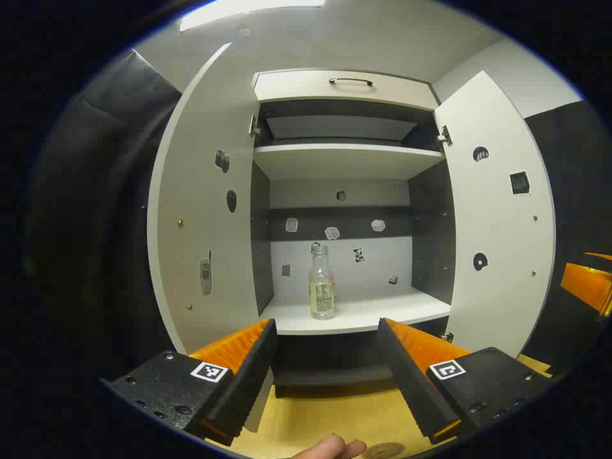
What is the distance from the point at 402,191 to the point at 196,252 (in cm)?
65.7

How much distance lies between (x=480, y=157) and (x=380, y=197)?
15.72 inches

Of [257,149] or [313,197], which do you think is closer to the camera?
[257,149]

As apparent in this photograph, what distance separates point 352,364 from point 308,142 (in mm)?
817

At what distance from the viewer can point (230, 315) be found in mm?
259

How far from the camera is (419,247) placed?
1.900ft

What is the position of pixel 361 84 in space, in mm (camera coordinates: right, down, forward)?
(126, -420, 378)

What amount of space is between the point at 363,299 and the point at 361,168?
43.9 centimetres

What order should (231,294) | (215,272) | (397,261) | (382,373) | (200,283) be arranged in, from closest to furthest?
(200,283), (215,272), (231,294), (382,373), (397,261)

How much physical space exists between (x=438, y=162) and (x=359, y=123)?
0.27 metres

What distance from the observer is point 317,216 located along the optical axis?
651 mm

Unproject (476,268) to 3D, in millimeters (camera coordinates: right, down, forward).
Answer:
(331, 87, 289)

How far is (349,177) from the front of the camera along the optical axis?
0.65m

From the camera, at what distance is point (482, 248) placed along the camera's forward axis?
27.5 cm

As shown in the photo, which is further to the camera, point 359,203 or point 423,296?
point 359,203

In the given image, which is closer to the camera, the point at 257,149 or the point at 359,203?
the point at 257,149

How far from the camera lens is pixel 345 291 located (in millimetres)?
637

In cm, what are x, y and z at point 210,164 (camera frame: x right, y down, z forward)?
(-12.5, -9.5, 23.2)

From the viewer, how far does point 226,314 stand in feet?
0.81

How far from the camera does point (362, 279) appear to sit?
2.087ft

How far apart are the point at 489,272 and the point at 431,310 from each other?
19.5cm

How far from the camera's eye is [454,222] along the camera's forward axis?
38.1 cm

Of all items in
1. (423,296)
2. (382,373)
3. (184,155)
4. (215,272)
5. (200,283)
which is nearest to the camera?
(184,155)
